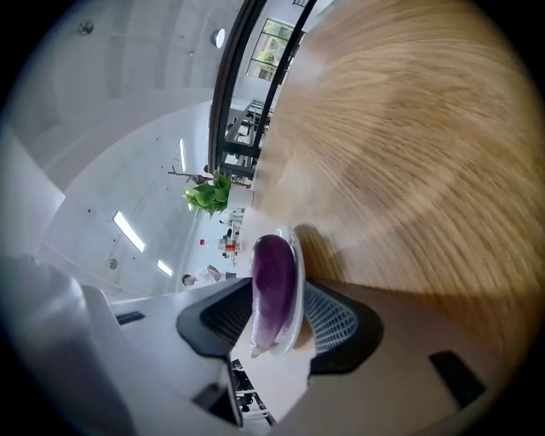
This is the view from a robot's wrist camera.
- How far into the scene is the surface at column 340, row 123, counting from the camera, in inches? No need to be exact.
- 4 in
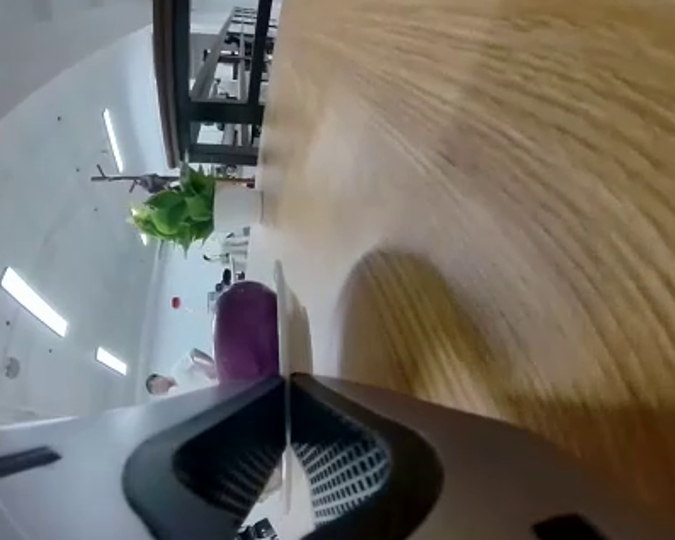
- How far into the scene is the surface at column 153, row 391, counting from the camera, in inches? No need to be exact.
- 82 in
